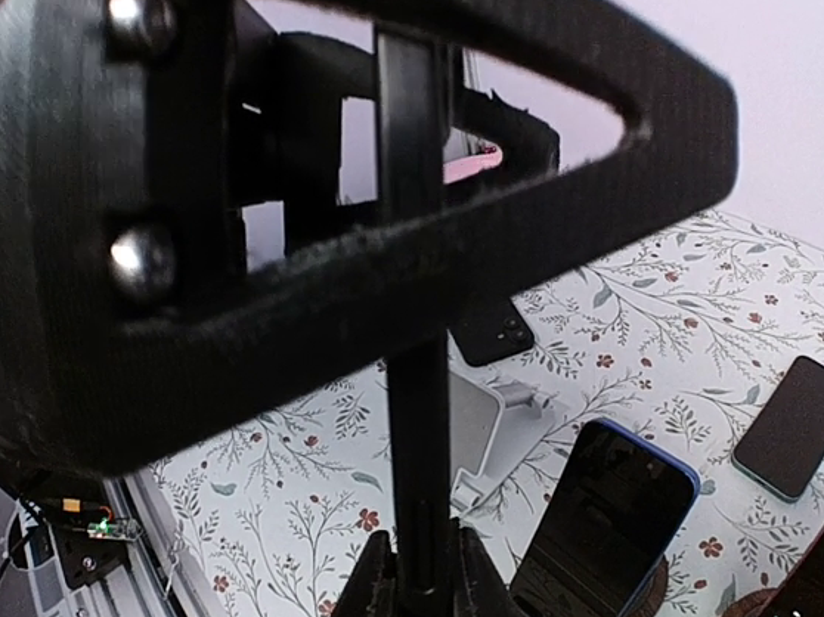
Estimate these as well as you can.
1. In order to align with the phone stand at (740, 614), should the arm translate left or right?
Hmm, right.
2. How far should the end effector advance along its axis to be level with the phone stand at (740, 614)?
Around 5.6 cm forward.
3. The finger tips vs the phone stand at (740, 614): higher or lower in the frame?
In the frame, the finger tips appear higher than the phone stand at (740, 614).
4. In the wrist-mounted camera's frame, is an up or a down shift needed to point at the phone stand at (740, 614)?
It's down.
